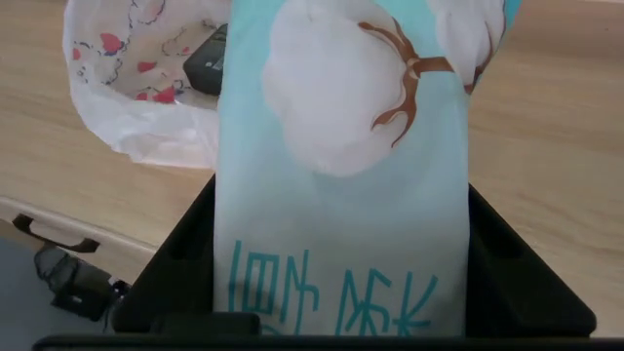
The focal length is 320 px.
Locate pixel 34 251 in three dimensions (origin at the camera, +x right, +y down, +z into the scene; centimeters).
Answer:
(-114.2, 32.2, 130.8)

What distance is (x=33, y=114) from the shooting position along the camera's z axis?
40.3cm

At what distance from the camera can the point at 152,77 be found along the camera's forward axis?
1.388ft

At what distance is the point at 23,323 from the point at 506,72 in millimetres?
1639

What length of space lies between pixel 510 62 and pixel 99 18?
0.497 metres

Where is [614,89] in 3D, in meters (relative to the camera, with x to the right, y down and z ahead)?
(0.367, -0.102, 0.381)

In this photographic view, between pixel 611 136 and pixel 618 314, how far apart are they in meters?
0.195

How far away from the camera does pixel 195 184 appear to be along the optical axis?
1.040 feet

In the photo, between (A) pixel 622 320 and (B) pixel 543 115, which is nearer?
(A) pixel 622 320

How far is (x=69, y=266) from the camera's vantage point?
1264 mm

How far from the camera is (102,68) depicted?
0.360m

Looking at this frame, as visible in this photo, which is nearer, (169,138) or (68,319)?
(169,138)

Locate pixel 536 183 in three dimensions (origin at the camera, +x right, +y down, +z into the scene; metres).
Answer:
(0.218, 0.010, 0.304)

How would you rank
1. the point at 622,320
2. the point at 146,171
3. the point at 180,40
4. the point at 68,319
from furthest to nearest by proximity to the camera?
1. the point at 68,319
2. the point at 180,40
3. the point at 146,171
4. the point at 622,320

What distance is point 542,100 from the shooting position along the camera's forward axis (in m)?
0.374

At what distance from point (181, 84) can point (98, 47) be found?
0.314 feet

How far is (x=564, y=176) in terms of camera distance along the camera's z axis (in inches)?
12.11

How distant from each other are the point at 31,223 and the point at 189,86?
10.81 inches

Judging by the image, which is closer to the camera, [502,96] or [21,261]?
[502,96]

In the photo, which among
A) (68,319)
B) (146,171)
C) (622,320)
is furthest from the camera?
(68,319)

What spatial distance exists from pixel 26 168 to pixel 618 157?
2.041 ft

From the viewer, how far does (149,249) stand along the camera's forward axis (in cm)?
28.3

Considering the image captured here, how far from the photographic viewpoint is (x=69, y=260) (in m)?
1.274
